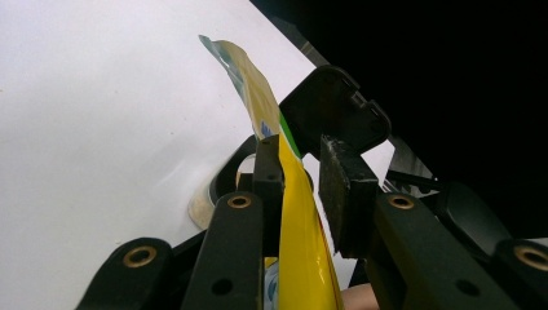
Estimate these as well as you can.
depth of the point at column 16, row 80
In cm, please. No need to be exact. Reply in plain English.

It's about 23 cm away.

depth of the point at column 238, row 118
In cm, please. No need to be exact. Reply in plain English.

It's about 33 cm away.

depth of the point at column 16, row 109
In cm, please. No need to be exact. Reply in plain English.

It's about 22 cm away.

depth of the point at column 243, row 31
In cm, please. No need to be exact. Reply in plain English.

It's about 38 cm away.

